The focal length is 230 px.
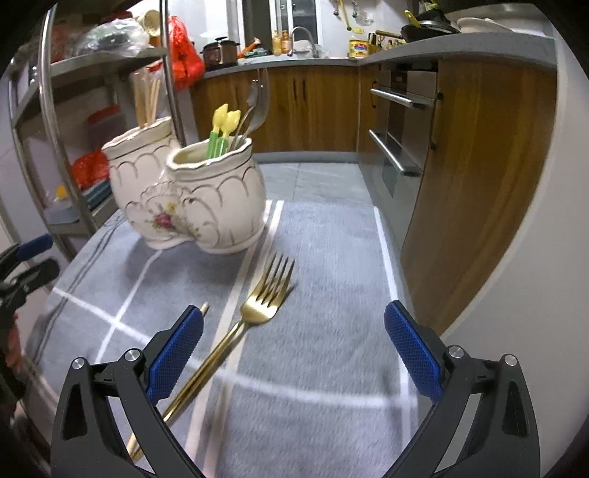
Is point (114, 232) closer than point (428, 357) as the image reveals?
No

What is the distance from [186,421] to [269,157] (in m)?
1.702

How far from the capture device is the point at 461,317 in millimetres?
213

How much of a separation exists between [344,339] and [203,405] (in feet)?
0.353

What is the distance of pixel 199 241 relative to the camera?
205 millimetres

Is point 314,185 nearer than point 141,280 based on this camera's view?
No

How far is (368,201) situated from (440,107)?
837mm

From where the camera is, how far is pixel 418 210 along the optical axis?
57.8 centimetres

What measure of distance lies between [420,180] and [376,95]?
635 millimetres

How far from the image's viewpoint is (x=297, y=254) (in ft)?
0.695

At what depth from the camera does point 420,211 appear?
0.564 metres

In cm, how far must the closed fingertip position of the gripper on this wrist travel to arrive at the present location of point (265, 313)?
4.5

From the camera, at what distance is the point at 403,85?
54.7 cm

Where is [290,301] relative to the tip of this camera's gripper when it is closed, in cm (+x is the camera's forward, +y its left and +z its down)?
(4.4, 0.5, 0.9)

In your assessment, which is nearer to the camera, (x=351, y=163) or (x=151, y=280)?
(x=151, y=280)

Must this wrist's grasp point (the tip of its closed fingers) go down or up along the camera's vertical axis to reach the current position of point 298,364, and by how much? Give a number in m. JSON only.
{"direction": "down", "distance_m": 0.043}

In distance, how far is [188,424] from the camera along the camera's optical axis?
0.098m

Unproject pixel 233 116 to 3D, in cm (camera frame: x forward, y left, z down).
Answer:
(19.6, 6.1, -12.7)

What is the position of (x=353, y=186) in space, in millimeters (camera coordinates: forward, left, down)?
(1344, -360, -355)

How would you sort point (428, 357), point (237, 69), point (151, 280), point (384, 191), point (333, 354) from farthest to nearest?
point (237, 69)
point (384, 191)
point (151, 280)
point (333, 354)
point (428, 357)

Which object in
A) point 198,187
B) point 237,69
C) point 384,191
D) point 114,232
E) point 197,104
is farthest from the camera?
point 197,104

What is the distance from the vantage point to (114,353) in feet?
0.428

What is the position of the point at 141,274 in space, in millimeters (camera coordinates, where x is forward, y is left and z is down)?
(200, 163, 33)

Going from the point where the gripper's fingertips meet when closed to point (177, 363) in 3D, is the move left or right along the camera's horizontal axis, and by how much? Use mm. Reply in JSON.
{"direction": "left", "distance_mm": 49}

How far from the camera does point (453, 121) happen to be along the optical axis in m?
0.336

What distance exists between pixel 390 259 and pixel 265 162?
5.284 ft

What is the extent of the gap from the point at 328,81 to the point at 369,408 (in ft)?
5.260
